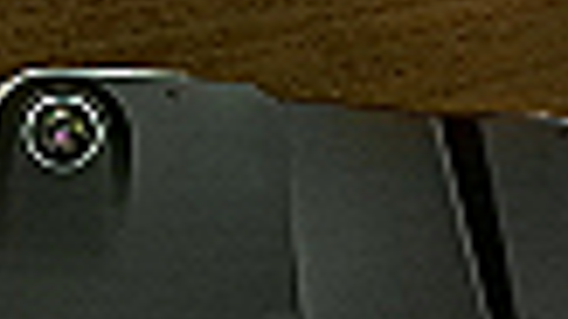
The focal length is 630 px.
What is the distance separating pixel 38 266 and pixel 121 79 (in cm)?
14.8

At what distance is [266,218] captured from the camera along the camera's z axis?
18.92 inches

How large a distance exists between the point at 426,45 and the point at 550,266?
0.44m

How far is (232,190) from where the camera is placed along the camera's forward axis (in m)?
0.48

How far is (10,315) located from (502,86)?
2.528ft

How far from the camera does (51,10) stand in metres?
0.76

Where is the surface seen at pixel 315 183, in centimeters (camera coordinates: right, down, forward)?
(2.5, 2.0, 52.7)

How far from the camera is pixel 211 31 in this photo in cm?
81.7

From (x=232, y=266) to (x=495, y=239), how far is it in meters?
0.24

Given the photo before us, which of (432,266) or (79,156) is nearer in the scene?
(79,156)

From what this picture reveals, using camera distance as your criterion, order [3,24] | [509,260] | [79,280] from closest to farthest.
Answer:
1. [79,280]
2. [509,260]
3. [3,24]

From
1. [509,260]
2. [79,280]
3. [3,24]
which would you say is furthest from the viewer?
[3,24]

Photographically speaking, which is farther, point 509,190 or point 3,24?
point 3,24

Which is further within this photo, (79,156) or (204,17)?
(204,17)

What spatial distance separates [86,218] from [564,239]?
414 millimetres

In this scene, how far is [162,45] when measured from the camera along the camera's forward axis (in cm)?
79.3

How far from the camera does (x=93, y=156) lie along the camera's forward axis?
445 millimetres

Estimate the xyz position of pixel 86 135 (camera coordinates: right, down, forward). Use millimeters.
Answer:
(-143, -18, 444)

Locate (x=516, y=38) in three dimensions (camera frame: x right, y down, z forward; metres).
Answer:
(0.353, -0.187, 0.986)

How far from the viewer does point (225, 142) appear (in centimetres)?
48.7

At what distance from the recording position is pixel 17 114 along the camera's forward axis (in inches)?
17.18

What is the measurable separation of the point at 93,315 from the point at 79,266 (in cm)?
3.4

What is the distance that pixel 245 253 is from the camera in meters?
0.47
